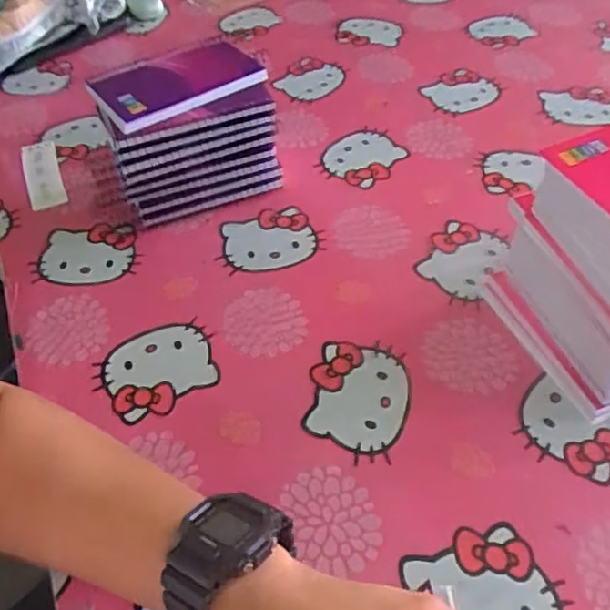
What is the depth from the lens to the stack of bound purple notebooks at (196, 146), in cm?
56.3
